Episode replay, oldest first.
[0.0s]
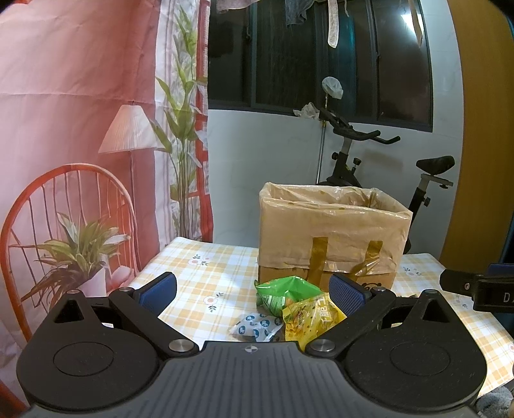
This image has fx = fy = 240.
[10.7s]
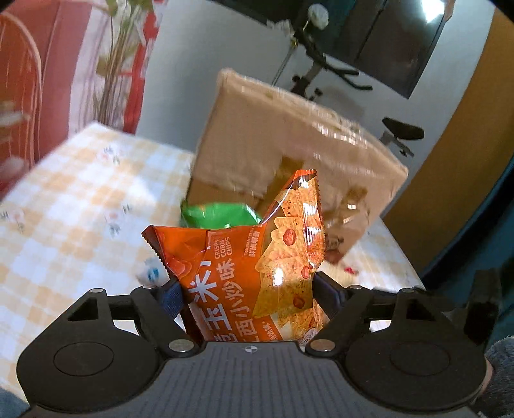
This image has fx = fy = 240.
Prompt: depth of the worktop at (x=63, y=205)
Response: Approx. 282 mm

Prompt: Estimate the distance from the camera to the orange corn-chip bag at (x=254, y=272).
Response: Approx. 113 mm

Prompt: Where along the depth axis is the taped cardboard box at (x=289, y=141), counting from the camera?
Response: Approx. 270 mm

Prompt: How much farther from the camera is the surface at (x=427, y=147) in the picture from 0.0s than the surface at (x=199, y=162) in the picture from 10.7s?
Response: 888 mm

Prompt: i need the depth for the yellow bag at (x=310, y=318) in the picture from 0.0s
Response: Approx. 302 mm

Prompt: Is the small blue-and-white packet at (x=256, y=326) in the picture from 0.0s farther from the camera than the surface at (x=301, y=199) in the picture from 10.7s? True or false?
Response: True

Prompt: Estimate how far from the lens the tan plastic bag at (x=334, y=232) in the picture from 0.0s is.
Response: Approx. 416 mm

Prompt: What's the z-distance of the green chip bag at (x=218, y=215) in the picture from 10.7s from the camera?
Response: Approx. 249 mm

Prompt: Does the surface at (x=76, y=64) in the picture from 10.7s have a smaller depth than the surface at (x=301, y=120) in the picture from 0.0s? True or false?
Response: True

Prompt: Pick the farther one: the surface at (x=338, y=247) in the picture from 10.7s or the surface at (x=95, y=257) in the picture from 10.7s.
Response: The surface at (x=338, y=247) in the picture from 10.7s

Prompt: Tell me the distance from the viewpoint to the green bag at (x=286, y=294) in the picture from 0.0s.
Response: Approx. 394 mm

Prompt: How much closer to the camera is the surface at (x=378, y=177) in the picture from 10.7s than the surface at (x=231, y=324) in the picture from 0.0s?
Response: 125 mm

